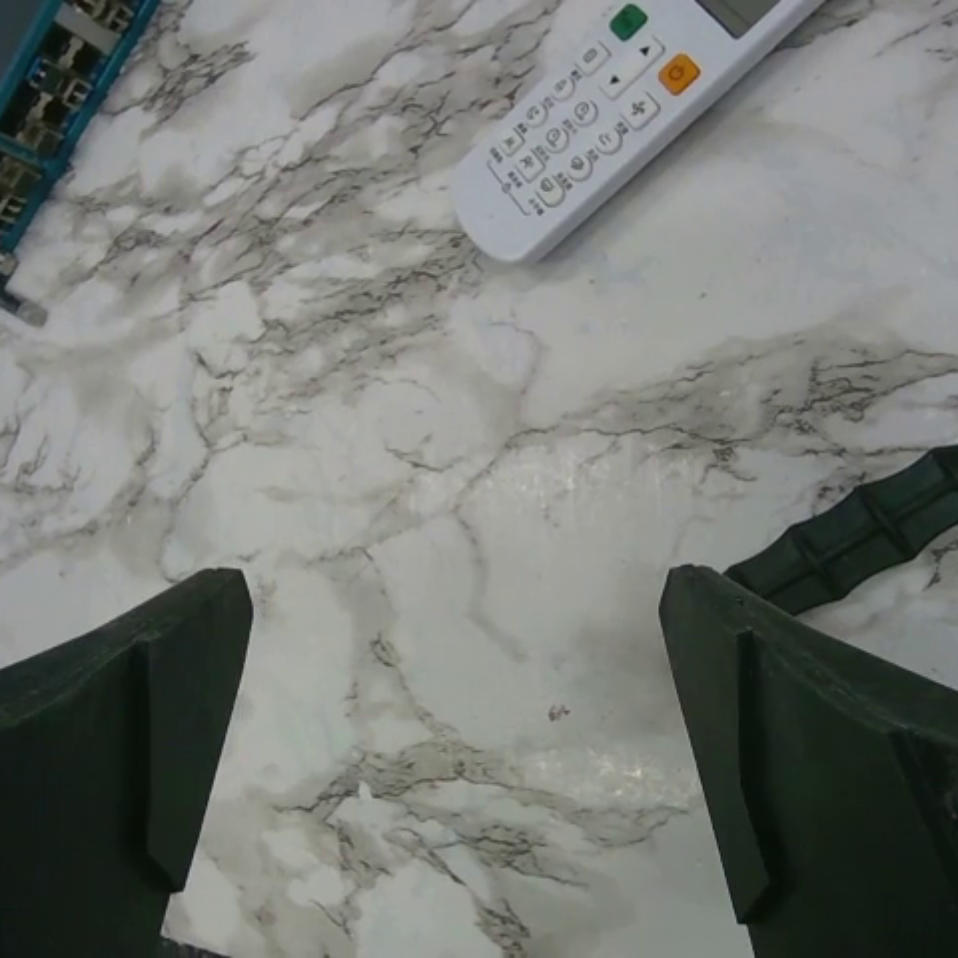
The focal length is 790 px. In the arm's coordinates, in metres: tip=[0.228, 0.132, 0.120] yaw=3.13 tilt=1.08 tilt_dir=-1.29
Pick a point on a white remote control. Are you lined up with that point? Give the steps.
White remote control: pixel (661, 60)
Going straight down, the gripper lands at: (632, 587)
Gap right in the image ≈ 0.023 m
Gap up in the image ≈ 0.154 m
Image right, in the arm's axes = (cos(yaw), sin(yaw)) = (cos(3.13), sin(3.13)) = (-1.000, 0.012)
Image up, in the arm's axes = (-sin(yaw), cos(yaw)) = (-0.012, -1.000)
Move = gap right × image right + gap up × image up = 0.023 × (-1.000, 0.012) + 0.154 × (-0.012, -1.000) = (-0.025, -0.154) m
New position = tip + move = (0.228, 0.132) + (-0.025, -0.154) = (0.203, -0.022) m
Distance to move = √((-0.025)² + (-0.154)²) = 0.156 m
Lined up (within 0.02 m)? 0.156 ≥ 0.02, so no
